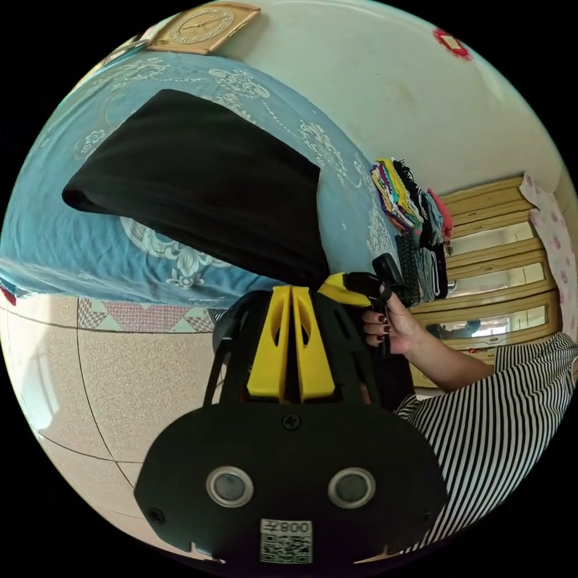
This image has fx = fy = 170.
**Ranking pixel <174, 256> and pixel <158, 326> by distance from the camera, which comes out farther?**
pixel <158, 326>

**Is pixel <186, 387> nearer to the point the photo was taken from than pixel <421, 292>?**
Yes

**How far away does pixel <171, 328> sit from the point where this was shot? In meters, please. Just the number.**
0.776

